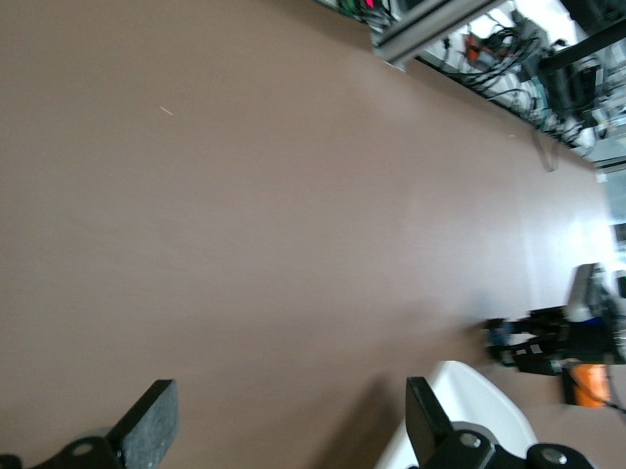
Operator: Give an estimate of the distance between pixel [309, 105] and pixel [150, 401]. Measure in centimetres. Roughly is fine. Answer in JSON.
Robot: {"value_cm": 39}
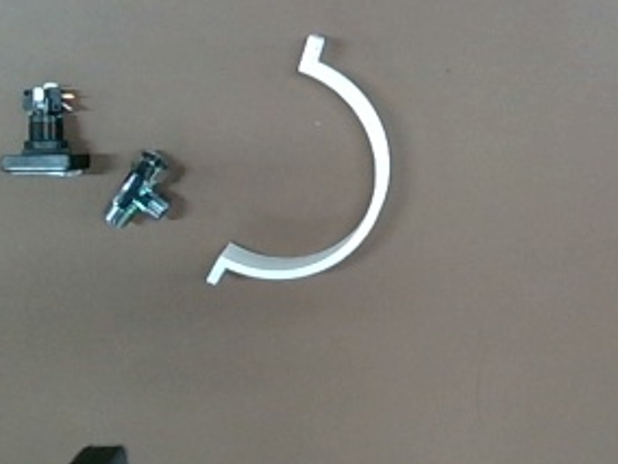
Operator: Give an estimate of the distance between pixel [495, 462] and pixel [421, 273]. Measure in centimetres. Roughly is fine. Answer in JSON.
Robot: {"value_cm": 16}
